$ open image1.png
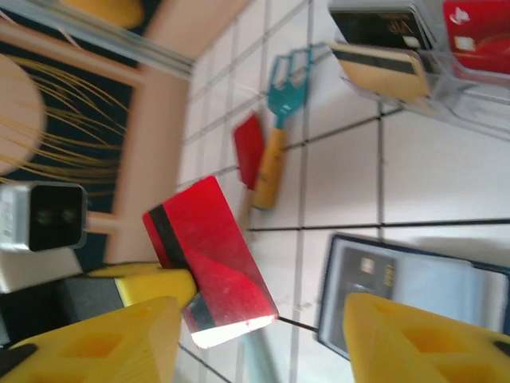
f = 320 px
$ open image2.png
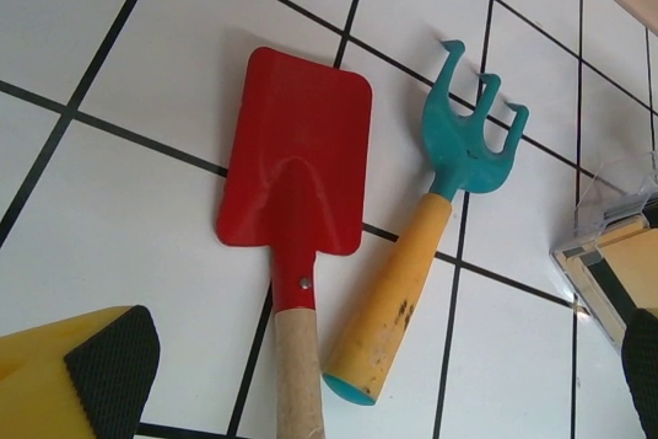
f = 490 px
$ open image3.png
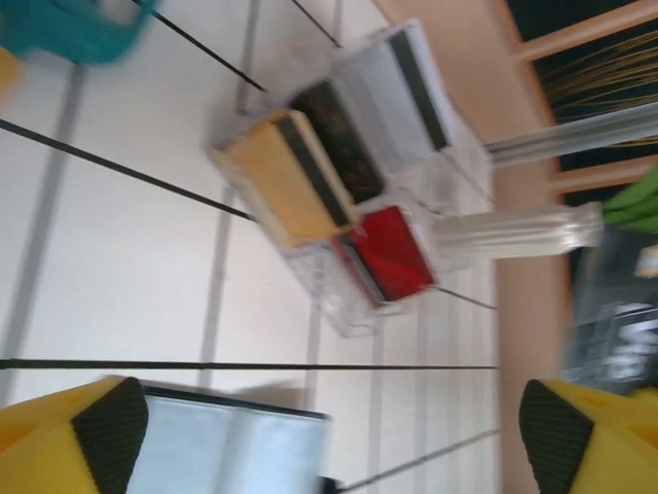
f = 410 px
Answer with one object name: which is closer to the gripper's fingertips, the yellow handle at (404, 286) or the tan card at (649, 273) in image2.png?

the yellow handle

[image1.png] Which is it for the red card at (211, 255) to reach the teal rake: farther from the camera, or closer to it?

farther

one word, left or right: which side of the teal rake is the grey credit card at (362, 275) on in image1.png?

right

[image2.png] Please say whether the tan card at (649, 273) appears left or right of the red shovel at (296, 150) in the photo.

right

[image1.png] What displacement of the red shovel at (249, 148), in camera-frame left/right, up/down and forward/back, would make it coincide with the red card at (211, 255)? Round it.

left by 0.02 meters, down by 0.10 meters and back by 0.27 meters

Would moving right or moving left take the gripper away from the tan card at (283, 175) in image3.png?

right

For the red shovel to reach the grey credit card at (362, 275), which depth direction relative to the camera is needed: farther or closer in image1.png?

closer

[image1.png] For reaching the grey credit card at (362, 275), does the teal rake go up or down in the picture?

down

